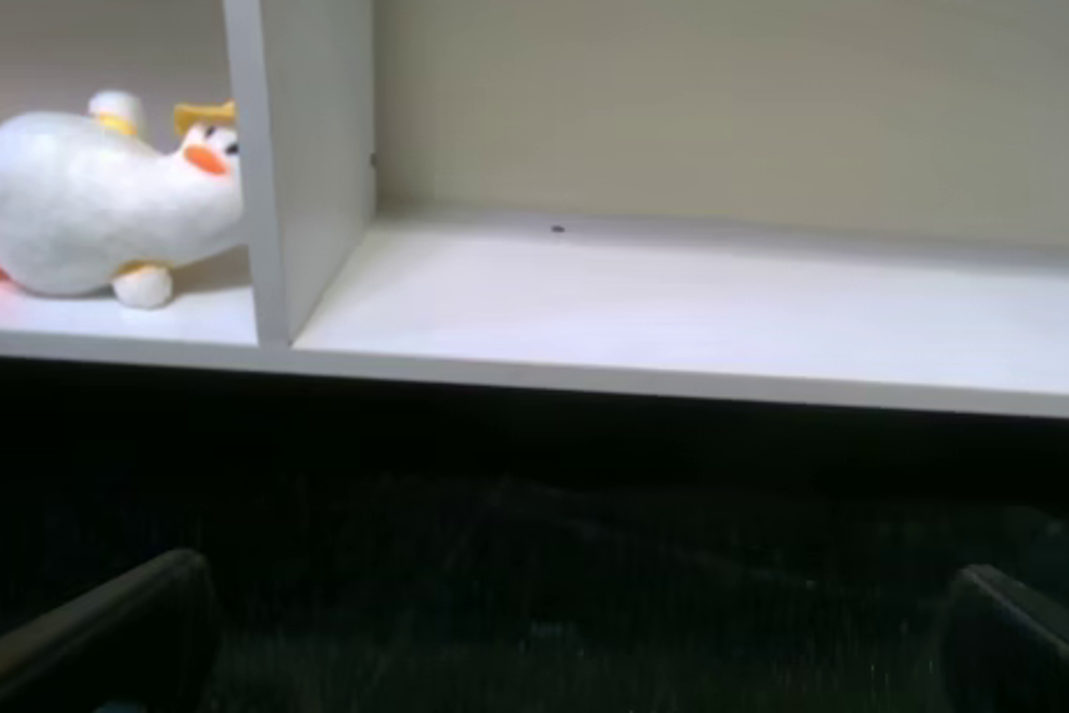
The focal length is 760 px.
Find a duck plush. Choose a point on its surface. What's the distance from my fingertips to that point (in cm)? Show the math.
Where the fingertips would meet: pixel (581, 571), depth ~ 9.9 cm
Duck plush: pixel (101, 210), depth ~ 30.4 cm
Ahead = object depth - fingertip depth = 30.4 - 9.9 = 20.5 cm
Right of the fingertips ~ -19.3 cm
Down from the fingertips ~ -8.2 cm
Distance = sqrt(ahead**2 + right**2 + down**2) = sqrt(20.5**2 + (-19.3)**2 + (-8.2)**2) = 29.3 cm
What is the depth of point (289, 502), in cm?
35.2
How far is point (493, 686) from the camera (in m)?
0.276
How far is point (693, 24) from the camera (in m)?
0.432
